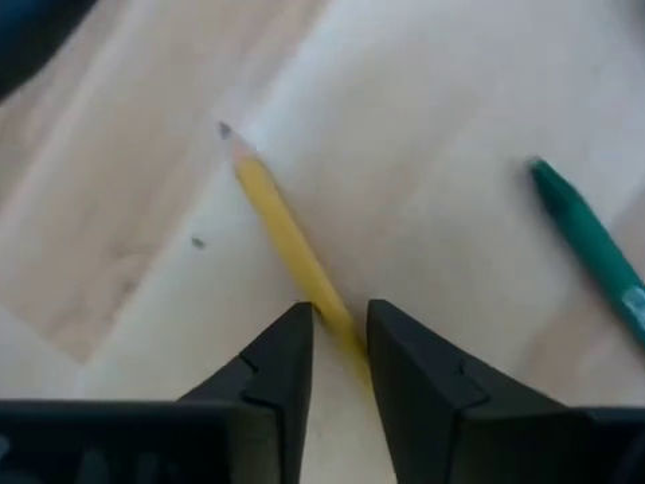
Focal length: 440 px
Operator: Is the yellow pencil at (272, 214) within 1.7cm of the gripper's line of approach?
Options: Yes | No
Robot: No
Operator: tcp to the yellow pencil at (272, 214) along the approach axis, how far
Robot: 1.1cm
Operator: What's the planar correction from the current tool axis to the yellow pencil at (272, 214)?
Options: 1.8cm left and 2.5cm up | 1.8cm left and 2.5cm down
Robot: 1.8cm left and 2.5cm up
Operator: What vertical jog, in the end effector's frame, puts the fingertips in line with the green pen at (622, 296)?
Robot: 0.9cm up
